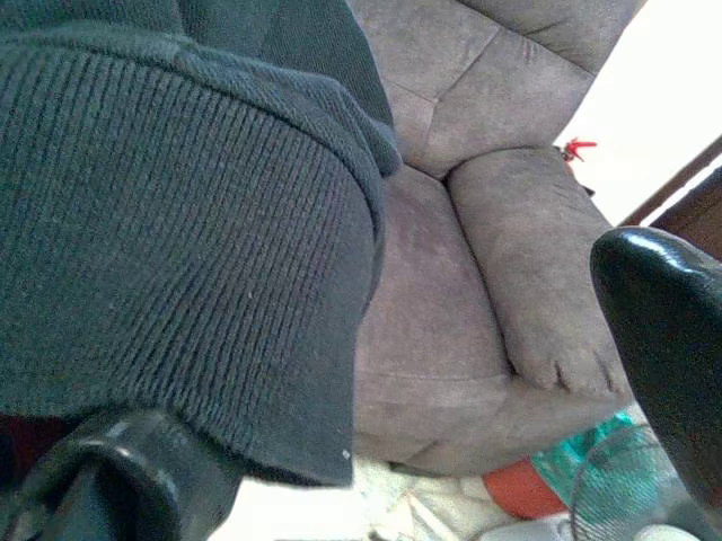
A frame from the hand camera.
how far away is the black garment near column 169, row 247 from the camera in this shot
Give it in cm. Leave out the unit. 6.5
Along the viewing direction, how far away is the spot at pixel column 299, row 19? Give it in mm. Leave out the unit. 118
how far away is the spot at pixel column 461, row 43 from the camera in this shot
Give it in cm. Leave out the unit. 83.8
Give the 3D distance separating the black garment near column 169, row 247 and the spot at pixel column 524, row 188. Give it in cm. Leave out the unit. 85.2
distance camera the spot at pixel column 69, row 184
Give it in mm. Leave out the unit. 62
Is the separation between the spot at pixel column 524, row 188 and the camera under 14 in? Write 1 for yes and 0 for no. 0
